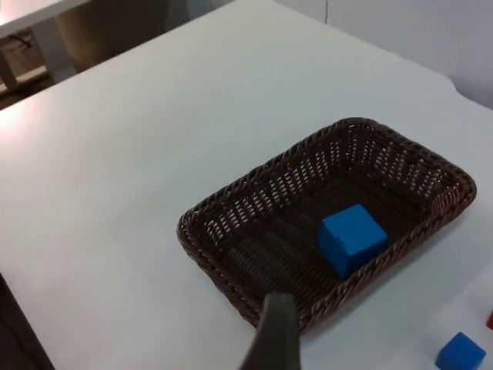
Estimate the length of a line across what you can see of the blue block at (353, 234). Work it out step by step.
True span ≈ 6.9 cm
Edges: (324, 256), (374, 220)
Span in the image = sqrt((374 - 324)^2 + (256 - 220)^2) = 62 px
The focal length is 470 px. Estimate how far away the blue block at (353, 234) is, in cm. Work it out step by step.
Depth = focal length * true span / span in the image = 470 * 6.9 / 62 = 52.3 cm
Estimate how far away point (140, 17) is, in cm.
150.5
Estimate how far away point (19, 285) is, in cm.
56.4
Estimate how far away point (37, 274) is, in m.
0.57
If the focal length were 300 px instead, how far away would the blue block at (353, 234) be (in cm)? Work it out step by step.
Depth = focal length * true span / span in the image = 300 * 6.9 / 62 = 33.4 cm
